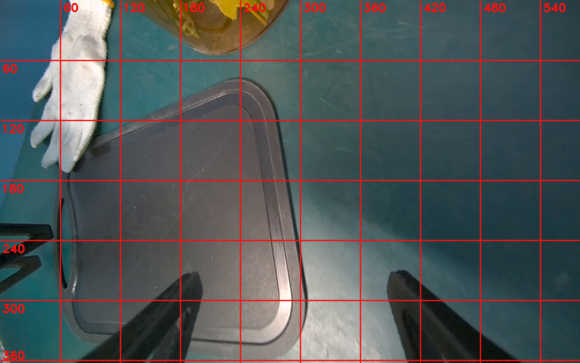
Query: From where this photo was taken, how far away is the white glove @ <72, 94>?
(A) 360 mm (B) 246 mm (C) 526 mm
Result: B
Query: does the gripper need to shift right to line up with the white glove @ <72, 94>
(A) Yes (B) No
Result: B
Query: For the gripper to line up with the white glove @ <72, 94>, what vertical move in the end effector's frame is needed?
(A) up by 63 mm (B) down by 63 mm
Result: A
